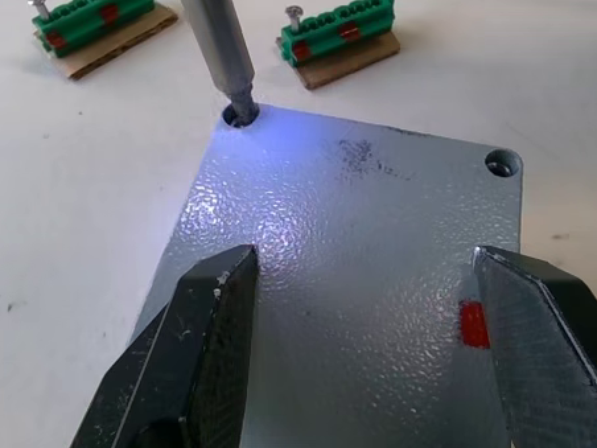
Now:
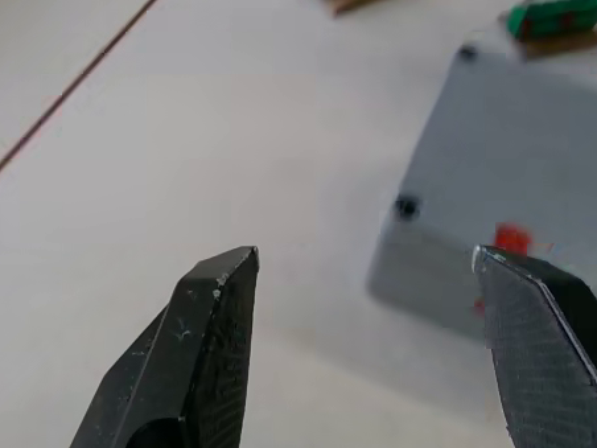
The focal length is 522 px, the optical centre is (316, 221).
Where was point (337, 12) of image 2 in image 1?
[75, 75]
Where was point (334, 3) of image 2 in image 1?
[69, 65]
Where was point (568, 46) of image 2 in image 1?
[362, 62]
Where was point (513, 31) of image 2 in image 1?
[288, 59]
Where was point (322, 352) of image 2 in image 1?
out of view
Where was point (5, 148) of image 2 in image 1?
out of view
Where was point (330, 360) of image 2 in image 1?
out of view
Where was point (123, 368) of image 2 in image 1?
on the gripper
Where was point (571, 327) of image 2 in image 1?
on the gripper
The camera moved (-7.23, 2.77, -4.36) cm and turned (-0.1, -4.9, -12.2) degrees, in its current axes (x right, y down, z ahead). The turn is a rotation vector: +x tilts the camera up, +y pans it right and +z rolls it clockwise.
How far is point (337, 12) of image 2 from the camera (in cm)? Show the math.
In image 1: (75, 75)
Lens distortion: small
With the camera's turn undone = (75, 75) rotated by (0.1, 4.9, 12.2) degrees = (161, 37)
Disparity in x = 161 - 337 = -176 px
Pixels from centre = 161 - 316 = -155 px
Depth = (focal length * move right - pixels from centre * move ahead) / disparity = (522 * (-7.23) - (-155) * (-4.36)) / (-176) = (-3774.06 - 675.8) / (-176) = -4449.86 / (-176) = 25.3 cm
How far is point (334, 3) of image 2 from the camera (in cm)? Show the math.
In image 1: (69, 65)
Lens distortion: small
With the camera's turn undone = (69, 65) rotated by (0.1, 4.9, 12.2) degrees = (158, 27)
Disparity in x = 158 - 334 = -176 px
Pixels from centre = 158 - 316 = -158 px
Depth = (focal length * move right - pixels from centre * move ahead) / disparity = (522 * (-7.23) - (-158) * (-4.36)) / (-176) = (-3774.06 - 688.88) / (-176) = -4462.94 / (-176) = 25.4 cm
